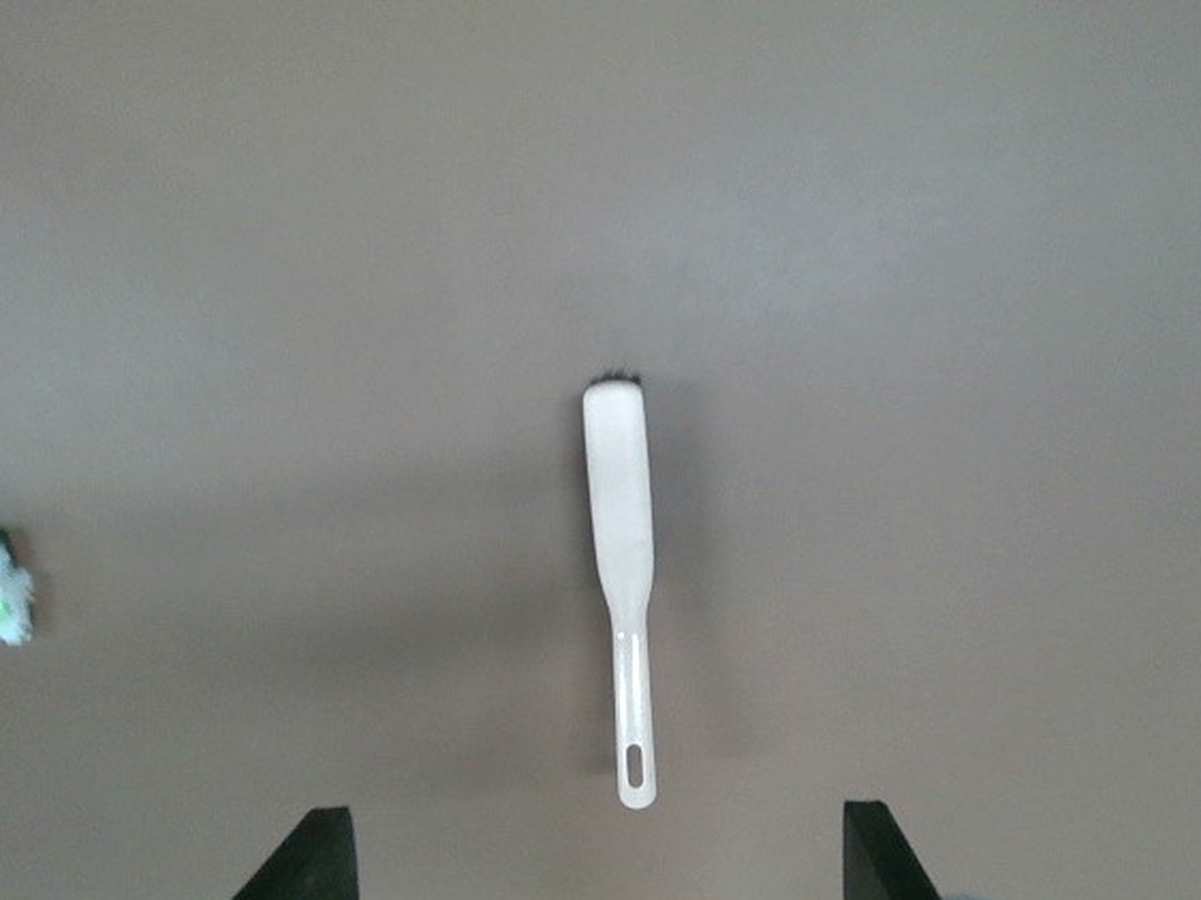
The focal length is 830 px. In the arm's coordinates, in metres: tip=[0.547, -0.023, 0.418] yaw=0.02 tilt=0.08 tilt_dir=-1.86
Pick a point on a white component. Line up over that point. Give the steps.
White component: pixel (614, 405)
Spot straight below the gripper: (647, 495)
Gap right in the image ≈ -0.020 m
Gap up in the image ≈ 0.058 m
Image right, in the arm's axes = (cos(yaw), sin(yaw)) = (cos(0.02), sin(0.02)) = (1.000, 0.020)
Image up, in the arm's axes = (-sin(yaw), cos(yaw)) = (-0.020, 1.000)
Move = gap right × image right + gap up × image up = -0.020 × (1.000, 0.020) + 0.058 × (-0.020, 1.000) = (-0.021, 0.058) m
Goal = tip + move = (0.547, -0.023) + (-0.021, 0.058) = (0.526, 0.035) m
Distance to move = √((-0.021)² + 0.058²) = 0.062 m
Lined up to begin with (within 0.02 m)? 0.062 ≥ 0.02, so no
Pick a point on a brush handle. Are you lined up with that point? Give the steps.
Brush handle: pixel (637, 785)
Spot straight below the gripper: (647, 495)
Gap right in the image ≈ -0.010 m
Gap up in the image ≈ -0.213 m
Image right, in the arm's axes = (cos(yaw), sin(yaw)) = (cos(0.02), sin(0.02)) = (1.000, 0.020)
Image up, in the arm's axes = (-sin(yaw), cos(yaw)) = (-0.020, 1.000)
Move = gap right × image right + gap up × image up = -0.010 × (1.000, 0.020) + (-0.213) × (-0.020, 1.000) = (-0.006, -0.213) m
Goal = tip + move = (0.547, -0.023) + (-0.006, -0.213) = (0.541, -0.236) m
Distance to move = √((-0.006)² + (-0.213)²) = 0.213 m
Lined up (within 0.02 m)? 0.213 ≥ 0.02, so no
